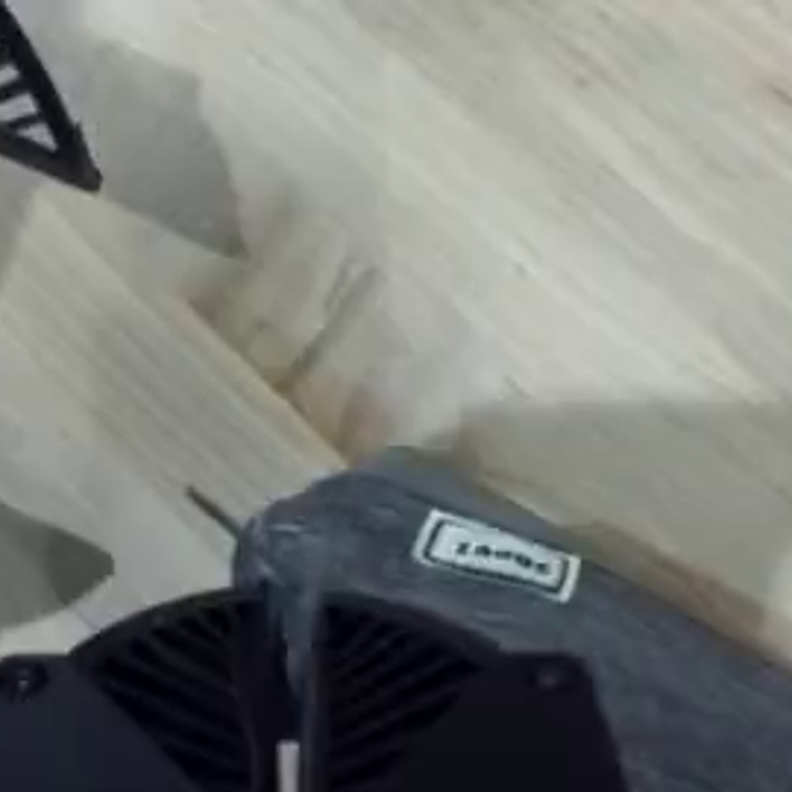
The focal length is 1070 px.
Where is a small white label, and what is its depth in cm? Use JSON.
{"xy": [462, 544], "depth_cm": 24.9}
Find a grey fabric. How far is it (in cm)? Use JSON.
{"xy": [755, 787], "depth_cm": 21.2}
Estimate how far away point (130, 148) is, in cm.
32.0
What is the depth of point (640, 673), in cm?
22.7
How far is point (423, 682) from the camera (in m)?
0.151
